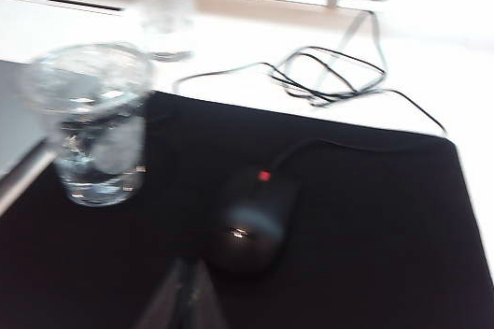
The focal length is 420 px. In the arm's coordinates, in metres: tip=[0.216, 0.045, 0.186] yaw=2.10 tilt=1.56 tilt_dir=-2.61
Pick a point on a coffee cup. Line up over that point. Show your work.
Coffee cup: at (94, 124)
Spot straight below the gripper: below the picture
Gap right in the picture ≈ -0.083 m
Gap up in the picture ≈ 0.173 m
Picture right, in the arm's axes = (cos(yaw), sin(yaw)) = (cos(2.10), sin(2.10)) = (-0.505, 0.863)
Picture up, in the arm's axes = (-sin(yaw), cos(yaw)) = (-0.863, -0.505)
Move = gap right * picture right + gap up * picture up = -0.083 * (-0.505, 0.863) + 0.173 * (-0.863, -0.505) = (-0.107, -0.159) m
New position = tip + move = (0.216, 0.045) + (-0.107, -0.159) = (0.109, -0.114) m
Distance to move = sqrt((-0.107)^2 + (-0.159)^2) = 0.192 m
Lined up already (within 0.02 m)? 0.192 >= 0.02, so no
